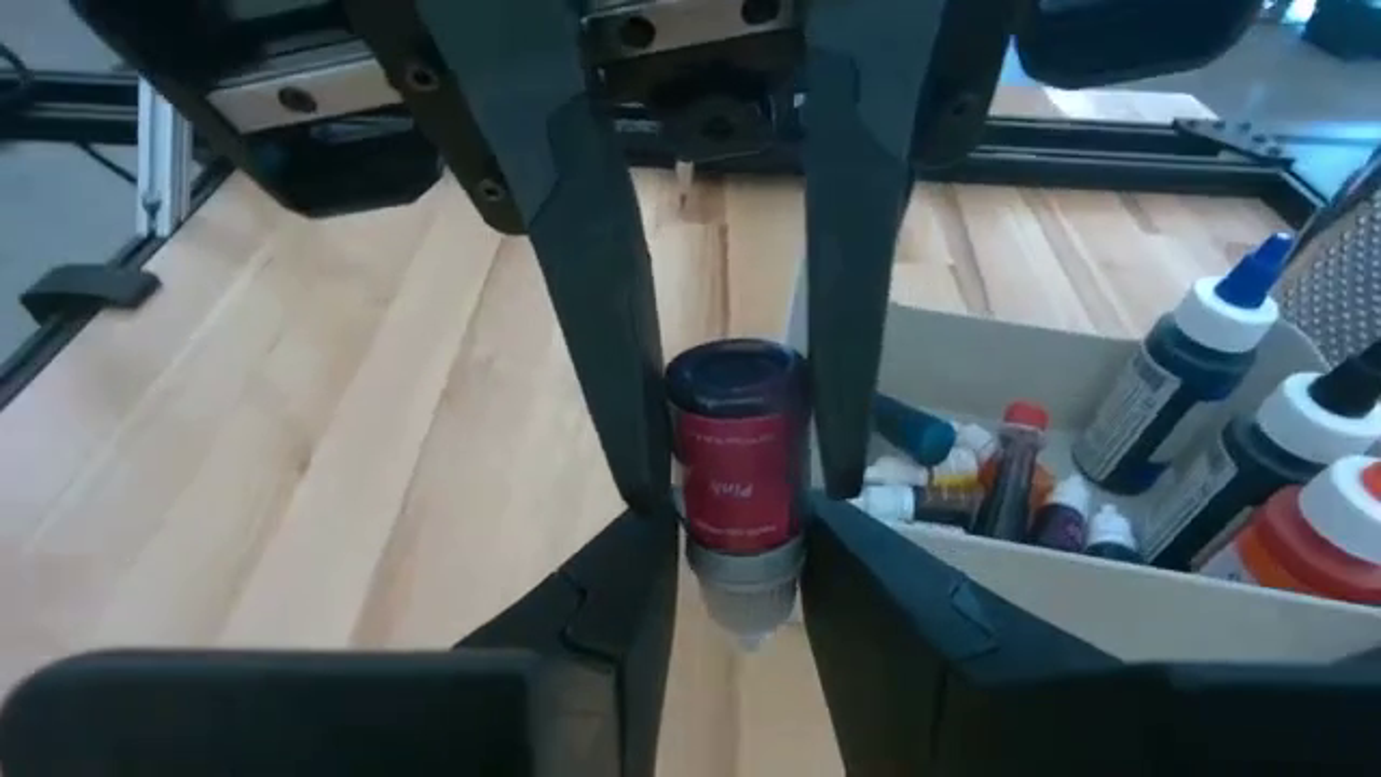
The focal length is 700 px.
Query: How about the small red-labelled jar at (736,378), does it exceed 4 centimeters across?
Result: no
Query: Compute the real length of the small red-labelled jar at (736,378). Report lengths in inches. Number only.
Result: 1.1
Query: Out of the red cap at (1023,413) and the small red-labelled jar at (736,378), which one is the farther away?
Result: red cap
